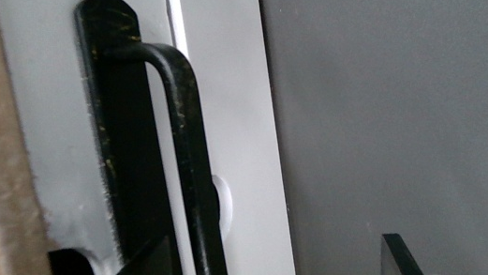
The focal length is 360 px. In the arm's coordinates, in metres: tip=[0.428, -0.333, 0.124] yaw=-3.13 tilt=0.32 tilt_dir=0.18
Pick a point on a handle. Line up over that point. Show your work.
Handle: pixel (108, 21)
Spot straight below the gripper: (339, 176)
Offset right in the picture: about -0.058 m
Offset up in the picture: about 0.106 m
Picture right, in the arm's axes = (cos(yaw), sin(yaw)) = (cos(-3.13), sin(-3.13)) = (-1.000, -0.012)
Picture up, in the arm's axes = (-sin(yaw), cos(yaw)) = (0.012, -1.000)
Move = offset right * picture right + offset up * picture up = -0.058 * (-1.000, -0.012) + 0.106 * (0.012, -1.000) = (0.059, -0.105) m
Target = tip + move = (0.428, -0.333) + (0.059, -0.105) = (0.487, -0.438) m
Length of the move = sqrt(0.059^2 + (-0.105)^2) = 0.120 m
Lined up already (within 0.02 m)? 0.120 >= 0.02, so no
